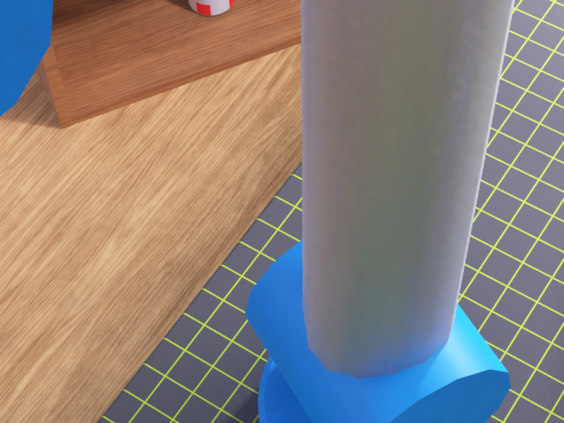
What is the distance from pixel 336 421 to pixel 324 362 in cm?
3.2

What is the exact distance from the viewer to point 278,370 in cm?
81.4

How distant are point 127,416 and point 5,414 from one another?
0.789 meters

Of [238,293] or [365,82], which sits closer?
[365,82]

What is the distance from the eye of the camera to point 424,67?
48.0cm

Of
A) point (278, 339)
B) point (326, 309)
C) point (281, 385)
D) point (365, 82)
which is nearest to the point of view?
point (365, 82)

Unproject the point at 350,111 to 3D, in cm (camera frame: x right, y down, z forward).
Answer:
(2.7, -3.9, 51.3)

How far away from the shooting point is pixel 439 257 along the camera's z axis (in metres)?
0.601

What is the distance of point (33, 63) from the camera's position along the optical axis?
39.2 cm

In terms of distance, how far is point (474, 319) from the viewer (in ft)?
2.851

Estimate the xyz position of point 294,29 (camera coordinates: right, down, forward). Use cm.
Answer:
(1.7, -25.7, 187.7)

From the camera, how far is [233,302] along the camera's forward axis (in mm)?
881

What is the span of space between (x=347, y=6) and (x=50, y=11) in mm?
125

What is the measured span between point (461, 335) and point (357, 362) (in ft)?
0.211

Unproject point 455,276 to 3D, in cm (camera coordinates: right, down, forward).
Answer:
(8.3, 3.1, 63.6)

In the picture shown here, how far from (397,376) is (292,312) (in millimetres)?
73

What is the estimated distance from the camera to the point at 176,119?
1.817 m

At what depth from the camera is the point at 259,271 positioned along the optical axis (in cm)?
89.3

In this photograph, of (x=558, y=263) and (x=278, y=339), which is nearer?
(x=278, y=339)

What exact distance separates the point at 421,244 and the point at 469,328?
151 mm

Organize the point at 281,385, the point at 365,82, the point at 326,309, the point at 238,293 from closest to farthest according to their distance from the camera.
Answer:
the point at 365,82 < the point at 326,309 < the point at 281,385 < the point at 238,293

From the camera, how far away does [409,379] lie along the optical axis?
2.240 ft
